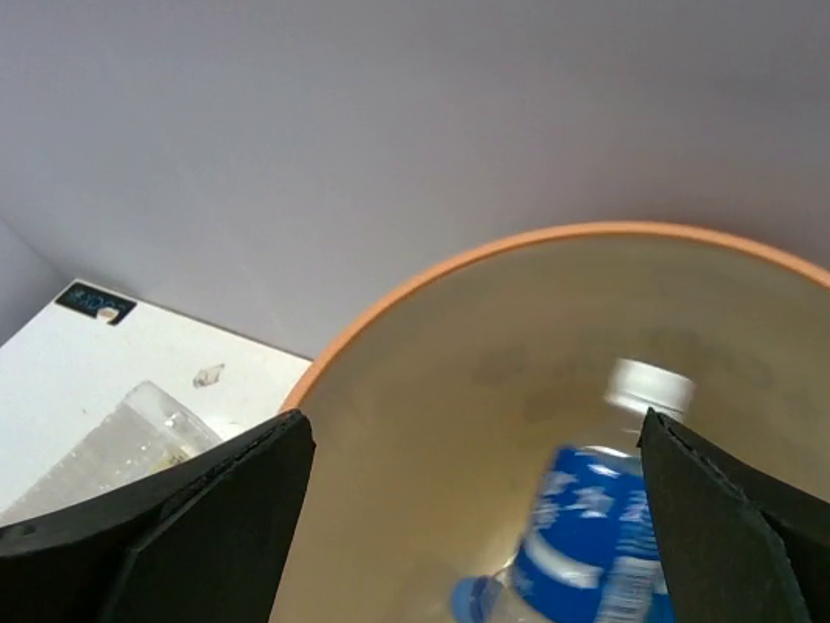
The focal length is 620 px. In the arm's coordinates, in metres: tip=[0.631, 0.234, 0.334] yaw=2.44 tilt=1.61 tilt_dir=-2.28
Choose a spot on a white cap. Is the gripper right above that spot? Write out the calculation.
White cap: pixel (645, 395)
Going straight down, the gripper lands at: (537, 621)
Error right in the picture ≈ 0.054 m
Error up in the picture ≈ 0.083 m
Picture right, in the arm's axes = (cos(yaw), sin(yaw)) = (cos(2.44), sin(2.44)) = (-0.764, 0.645)
Picture up, in the arm's axes = (-sin(yaw), cos(yaw)) = (-0.645, -0.764)
Move = error right × picture right + error up × picture up = 0.054 × (-0.764, 0.645) + 0.083 × (-0.645, -0.764) = (-0.095, -0.029) m
Target = tip + move = (0.631, 0.234) + (-0.095, -0.029) = (0.536, 0.205) m
Length of the move = √((-0.095)² + (-0.029)²) = 0.099 m
Lined up (within 0.02 m)? 0.099 ≥ 0.02, so no
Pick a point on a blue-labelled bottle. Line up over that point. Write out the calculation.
Blue-labelled bottle: pixel (572, 603)
Going straight down, the gripper lands at: (537, 621)
Error right in the picture ≈ 0.015 m
Error up in the picture ≈ 0.004 m
Picture right, in the arm's axes = (cos(yaw), sin(yaw)) = (cos(2.44), sin(2.44)) = (-0.764, 0.645)
Picture up, in the arm's axes = (-sin(yaw), cos(yaw)) = (-0.645, -0.764)
Move = error right × picture right + error up × picture up = 0.015 × (-0.764, 0.645) + 0.004 × (-0.645, -0.764) = (-0.014, 0.007) m
Target = tip + move = (0.631, 0.234) + (-0.014, 0.007) = (0.617, 0.241) m
Length of the move = √((-0.014)² + 0.007²) = 0.016 m
Lined up to begin with (within 0.02 m)? 0.016 < 0.02, so yes
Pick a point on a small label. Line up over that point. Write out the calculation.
Small label: pixel (586, 567)
Going straight down, the gripper lands at: (537, 621)
Error right in the picture ≈ 0.022 m
Error up in the picture ≈ 0.017 m
Picture right, in the arm's axes = (cos(yaw), sin(yaw)) = (cos(2.44), sin(2.44)) = (-0.764, 0.645)
Picture up, in the arm's axes = (-sin(yaw), cos(yaw)) = (-0.645, -0.764)
Move = error right × picture right + error up × picture up = 0.022 × (-0.764, 0.645) + 0.017 × (-0.645, -0.764) = (-0.028, 0.001) m
Target = tip + move = (0.631, 0.234) + (-0.028, 0.001) = (0.603, 0.235) m
Length of the move = √((-0.028)² + 0.001²) = 0.028 m
Lined up to begin with (within 0.02 m)? 0.028 ≥ 0.02, so no
